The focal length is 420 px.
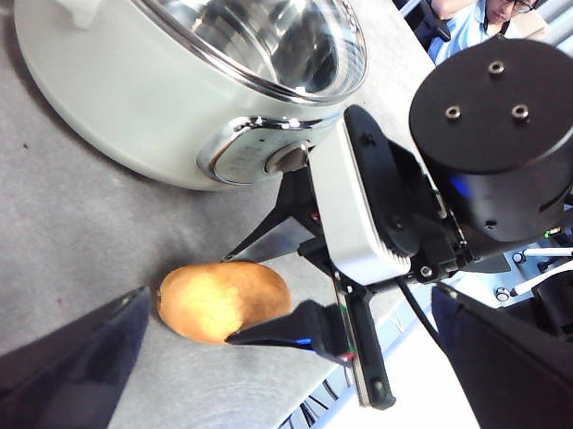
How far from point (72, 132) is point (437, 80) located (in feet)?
0.857

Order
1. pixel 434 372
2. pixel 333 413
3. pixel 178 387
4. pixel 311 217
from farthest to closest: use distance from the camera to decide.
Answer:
pixel 434 372 → pixel 333 413 → pixel 178 387 → pixel 311 217

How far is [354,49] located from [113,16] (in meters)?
0.206

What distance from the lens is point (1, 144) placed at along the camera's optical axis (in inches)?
10.96

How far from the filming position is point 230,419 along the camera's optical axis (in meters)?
0.288

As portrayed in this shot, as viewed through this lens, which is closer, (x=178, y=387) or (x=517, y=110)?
(x=517, y=110)

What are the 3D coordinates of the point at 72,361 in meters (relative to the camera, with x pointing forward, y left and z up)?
(0.093, 0.047, -0.032)

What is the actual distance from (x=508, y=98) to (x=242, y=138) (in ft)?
0.540

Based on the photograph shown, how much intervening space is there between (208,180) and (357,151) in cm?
15.4

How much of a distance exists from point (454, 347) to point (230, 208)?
0.906 ft

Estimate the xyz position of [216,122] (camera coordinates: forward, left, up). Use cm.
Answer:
(26.5, 4.4, 5.8)

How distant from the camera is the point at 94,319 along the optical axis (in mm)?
106

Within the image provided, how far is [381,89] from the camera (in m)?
0.677

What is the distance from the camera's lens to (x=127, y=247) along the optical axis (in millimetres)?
298

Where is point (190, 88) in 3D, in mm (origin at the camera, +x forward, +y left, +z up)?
(245, 56, 74)

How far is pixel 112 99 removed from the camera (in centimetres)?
25.9

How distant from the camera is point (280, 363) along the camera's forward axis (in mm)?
331

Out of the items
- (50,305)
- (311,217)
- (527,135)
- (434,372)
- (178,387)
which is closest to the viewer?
(527,135)

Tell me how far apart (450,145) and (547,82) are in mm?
38

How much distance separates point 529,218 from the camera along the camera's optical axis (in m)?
0.181

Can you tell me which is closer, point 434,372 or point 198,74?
point 198,74

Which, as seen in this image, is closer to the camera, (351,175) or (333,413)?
(351,175)

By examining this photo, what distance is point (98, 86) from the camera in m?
0.255
